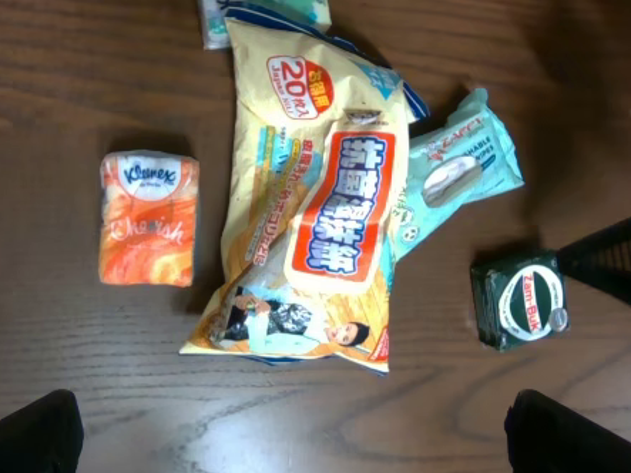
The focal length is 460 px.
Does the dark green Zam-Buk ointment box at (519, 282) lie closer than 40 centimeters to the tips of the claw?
yes
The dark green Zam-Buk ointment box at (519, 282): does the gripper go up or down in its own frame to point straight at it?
You'd move down.
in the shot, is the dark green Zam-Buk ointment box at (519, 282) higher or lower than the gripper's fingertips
The dark green Zam-Buk ointment box at (519, 282) is higher in the shot.
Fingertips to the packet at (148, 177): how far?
That's about 0.191 meters.
